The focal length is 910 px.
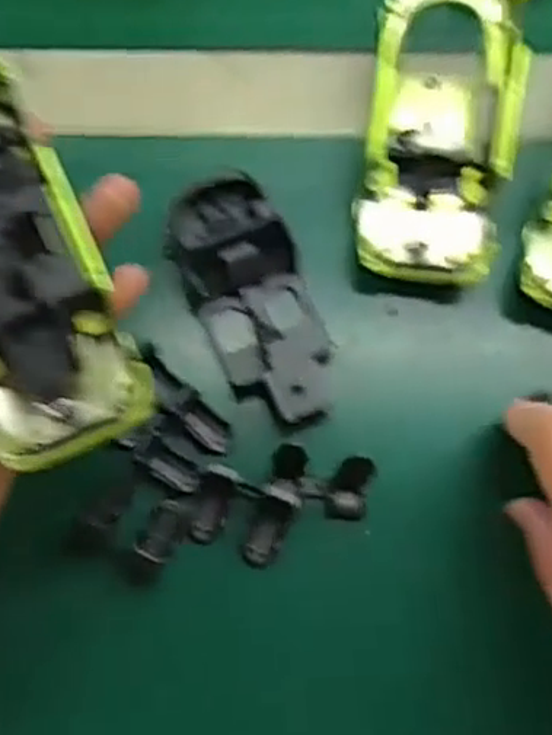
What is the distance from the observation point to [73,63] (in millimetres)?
392

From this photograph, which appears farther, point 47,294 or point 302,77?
point 302,77

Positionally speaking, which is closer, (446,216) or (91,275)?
(91,275)

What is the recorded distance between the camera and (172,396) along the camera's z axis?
13.43 inches

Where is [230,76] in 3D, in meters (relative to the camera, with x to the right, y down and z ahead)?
(-0.020, -0.128, 0.401)

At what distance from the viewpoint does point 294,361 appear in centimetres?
35.1

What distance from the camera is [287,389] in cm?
34.3

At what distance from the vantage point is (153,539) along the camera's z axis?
0.330 metres

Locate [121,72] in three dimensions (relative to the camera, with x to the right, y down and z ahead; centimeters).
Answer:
(-6.8, -13.0, 39.5)

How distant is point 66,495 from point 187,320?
0.085 metres

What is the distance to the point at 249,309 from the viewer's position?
35.9cm

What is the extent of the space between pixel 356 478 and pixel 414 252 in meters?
0.100

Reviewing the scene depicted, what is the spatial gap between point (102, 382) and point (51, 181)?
66 mm

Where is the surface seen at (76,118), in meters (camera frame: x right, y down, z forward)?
(-0.086, -0.107, 0.385)

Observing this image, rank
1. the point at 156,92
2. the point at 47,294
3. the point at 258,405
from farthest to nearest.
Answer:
the point at 156,92
the point at 258,405
the point at 47,294

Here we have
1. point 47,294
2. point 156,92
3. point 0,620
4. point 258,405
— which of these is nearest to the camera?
point 47,294

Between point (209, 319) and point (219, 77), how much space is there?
115 mm

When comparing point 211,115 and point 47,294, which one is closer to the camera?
point 47,294

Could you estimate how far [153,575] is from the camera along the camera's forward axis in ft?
1.082

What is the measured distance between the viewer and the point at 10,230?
0.917ft

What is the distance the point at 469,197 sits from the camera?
1.238ft

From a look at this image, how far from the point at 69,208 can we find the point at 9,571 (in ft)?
0.434

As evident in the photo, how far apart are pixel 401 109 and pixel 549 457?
173 mm
